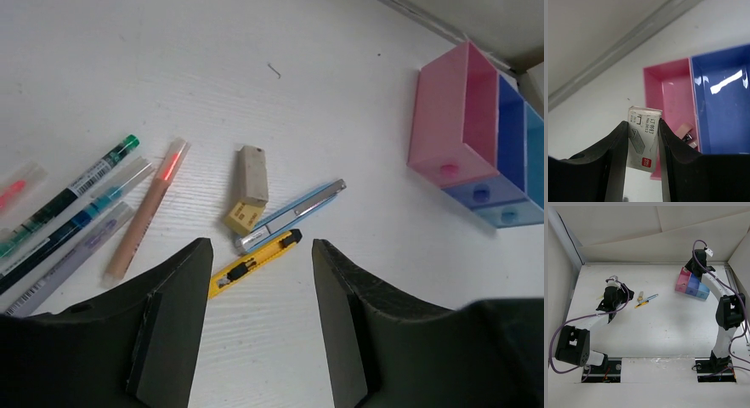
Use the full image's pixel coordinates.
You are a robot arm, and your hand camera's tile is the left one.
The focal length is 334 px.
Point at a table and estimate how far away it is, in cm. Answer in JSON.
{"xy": [169, 69], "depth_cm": 27.4}
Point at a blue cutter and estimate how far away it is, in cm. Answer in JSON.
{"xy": [293, 214], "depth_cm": 30.6}
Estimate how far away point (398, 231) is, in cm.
38.9
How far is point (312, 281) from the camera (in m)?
0.311
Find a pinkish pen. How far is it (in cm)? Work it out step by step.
Location: (145, 213)
Edge pixels: (110, 280), (182, 140)
Apparent span = √((182 − 110)² + (280 − 140)²) = 157 px
True span ≈ 11.5 cm
Distance from the camera = focal length × true span / apparent span = 334 × 11.5 / 157 = 24.5 cm
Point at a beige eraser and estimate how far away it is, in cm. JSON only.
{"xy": [248, 190], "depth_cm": 26.7}
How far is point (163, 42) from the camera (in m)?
0.276
